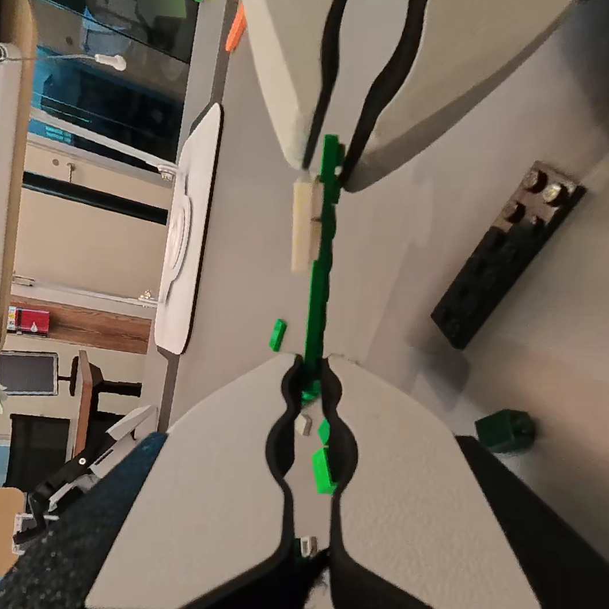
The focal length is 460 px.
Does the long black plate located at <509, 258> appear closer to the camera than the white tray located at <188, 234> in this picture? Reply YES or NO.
YES
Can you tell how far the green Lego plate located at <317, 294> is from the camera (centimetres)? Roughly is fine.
roughly 12 cm
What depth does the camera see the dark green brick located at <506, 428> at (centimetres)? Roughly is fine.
roughly 11 cm
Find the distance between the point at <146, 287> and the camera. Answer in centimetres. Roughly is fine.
roughly 386 cm
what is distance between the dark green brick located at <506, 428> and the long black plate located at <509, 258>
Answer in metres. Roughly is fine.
roughly 0.04 m
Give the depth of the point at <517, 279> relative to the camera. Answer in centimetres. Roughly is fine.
roughly 12 cm
